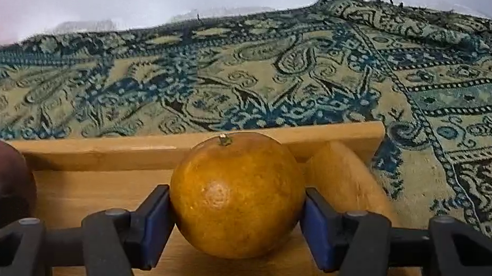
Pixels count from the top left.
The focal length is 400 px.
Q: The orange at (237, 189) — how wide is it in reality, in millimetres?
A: 45 millimetres, roughly.
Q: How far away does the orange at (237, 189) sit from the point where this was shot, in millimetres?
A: Its depth is about 120 millimetres.
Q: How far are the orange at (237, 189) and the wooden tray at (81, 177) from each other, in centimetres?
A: Around 14 centimetres, point to point.
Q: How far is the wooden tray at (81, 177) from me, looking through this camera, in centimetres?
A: 22 centimetres, roughly.
